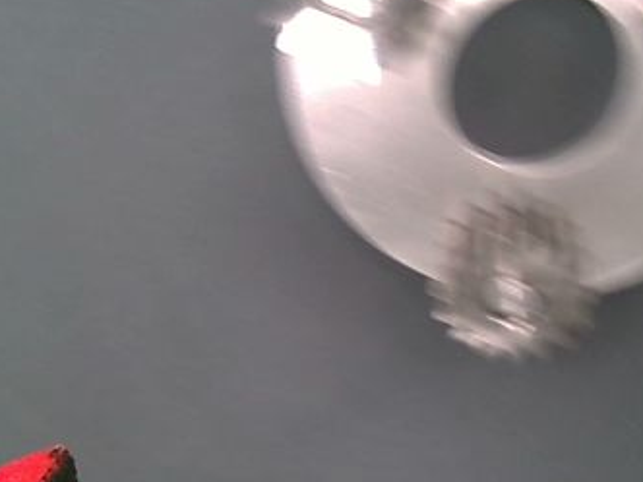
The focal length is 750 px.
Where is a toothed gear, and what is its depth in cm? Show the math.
Position in the image: (510, 295)
Endpoints: (434, 297), (580, 264)
Size in the image = √((580 − 434)² + (297 − 264)²) = 150 px
Actual size ≈ 4.4 cm
Depth = focal length × actual size ÷ size in the image = 750 × 4.4 ÷ 150 = 22.0 cm
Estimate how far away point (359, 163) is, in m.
0.219
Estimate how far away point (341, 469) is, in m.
0.303
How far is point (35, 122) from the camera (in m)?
0.241
